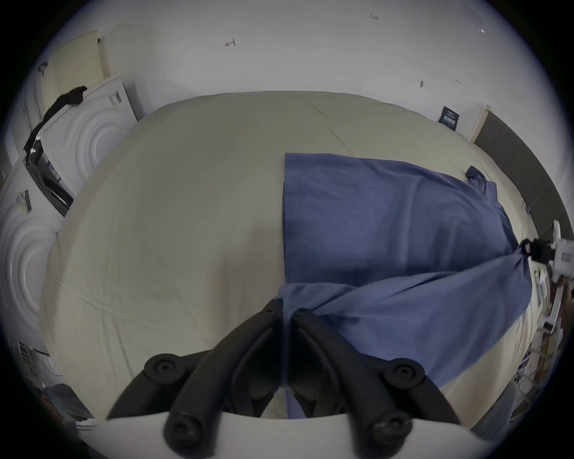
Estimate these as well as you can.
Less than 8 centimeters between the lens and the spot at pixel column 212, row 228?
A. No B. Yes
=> A.
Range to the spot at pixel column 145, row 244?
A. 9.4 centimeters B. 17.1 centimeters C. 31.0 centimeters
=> B.
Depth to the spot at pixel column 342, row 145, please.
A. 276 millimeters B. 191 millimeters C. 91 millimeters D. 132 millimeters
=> A.
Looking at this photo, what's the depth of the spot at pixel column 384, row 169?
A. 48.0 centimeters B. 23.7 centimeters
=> B.
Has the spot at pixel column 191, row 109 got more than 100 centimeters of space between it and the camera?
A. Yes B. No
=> B.
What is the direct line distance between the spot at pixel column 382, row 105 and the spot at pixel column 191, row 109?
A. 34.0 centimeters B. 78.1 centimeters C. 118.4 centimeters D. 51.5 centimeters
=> B.
